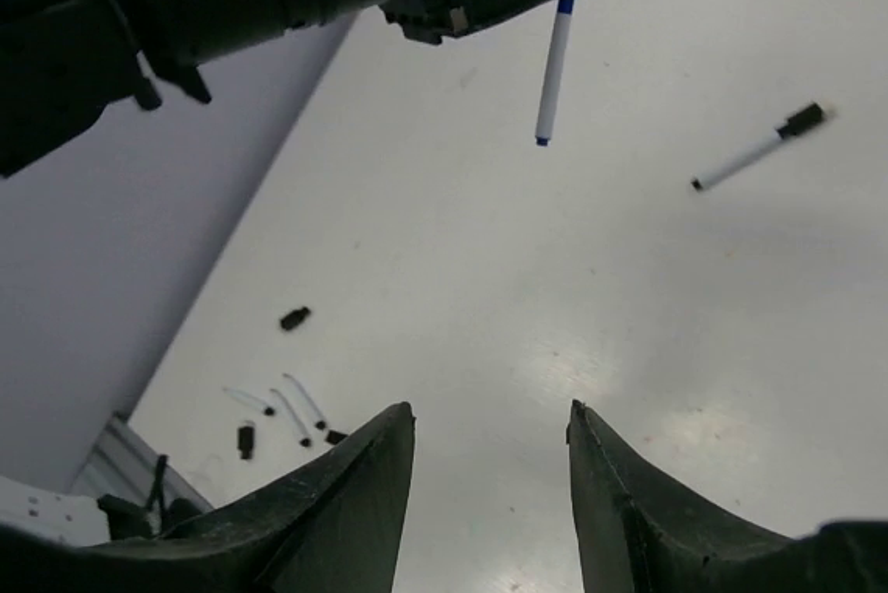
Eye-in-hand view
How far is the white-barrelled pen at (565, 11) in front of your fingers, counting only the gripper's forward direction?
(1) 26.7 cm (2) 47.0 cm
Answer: 1
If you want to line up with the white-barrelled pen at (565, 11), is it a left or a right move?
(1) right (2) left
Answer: 1
